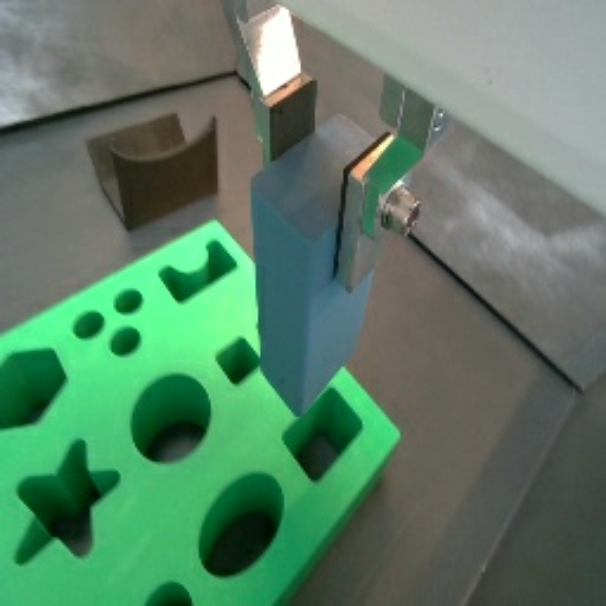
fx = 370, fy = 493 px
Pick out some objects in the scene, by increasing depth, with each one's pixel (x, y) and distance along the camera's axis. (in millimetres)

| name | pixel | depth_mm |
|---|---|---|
| green shape sorter board | [147, 458] | 283 |
| brown curved block | [147, 171] | 399 |

